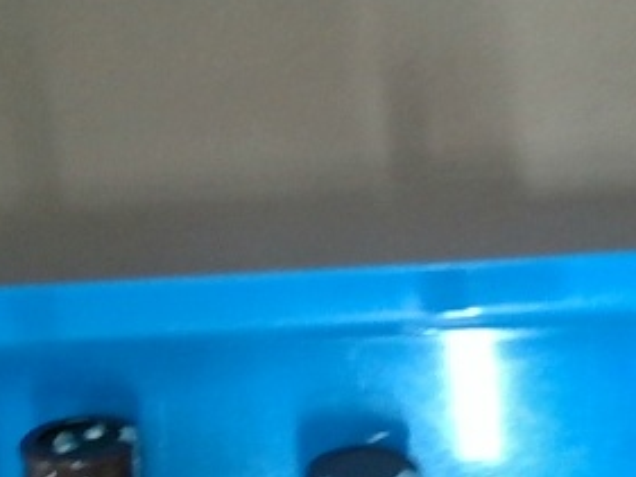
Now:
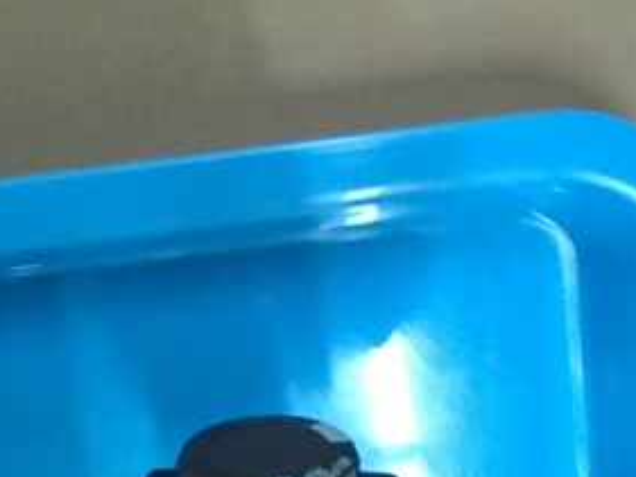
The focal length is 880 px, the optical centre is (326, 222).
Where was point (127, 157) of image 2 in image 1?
[317, 248]
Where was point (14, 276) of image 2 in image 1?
[216, 340]
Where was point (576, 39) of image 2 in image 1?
out of view
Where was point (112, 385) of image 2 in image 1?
[288, 434]
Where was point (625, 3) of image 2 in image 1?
out of view
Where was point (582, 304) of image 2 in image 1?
out of view
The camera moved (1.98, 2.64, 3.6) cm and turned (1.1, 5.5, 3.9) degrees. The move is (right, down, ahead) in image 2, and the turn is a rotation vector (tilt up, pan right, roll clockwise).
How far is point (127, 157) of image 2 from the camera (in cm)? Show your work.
In image 1: (317, 248)
Lens distortion: small
Without the rotation = (317, 248) rotated by (-1.1, -5.5, -3.9) degrees = (235, 269)
Disparity in y = 269 - 157 = 112 px
Pixels from centre = 269 - 222 = 47 px
Depth = (focal length * move down - pixels from centre * move ahead) / disparity = (880 * 2.64 - 47 * 3.6) / 112 = (2323.2 - 169.2) / 112 = 2154 / 112 = 19.2 cm
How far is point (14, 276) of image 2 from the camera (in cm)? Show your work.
In image 1: (216, 340)
Lens distortion: small
Without the rotation = (216, 340) rotated by (-1.1, -5.5, -3.9) degrees = (138, 370)
Disparity in x = 138 - 14 = 124 px
Pixels from centre = 138 - 326 = -188 px
Depth = (focal length * move right - pixels from centre * move ahead) / disparity = (880 * 1.98 - (-188) * 3.6) / 124 = (1742.4 - (-676.8)) / 124 = 2419.2 / 124 = 19.5 cm
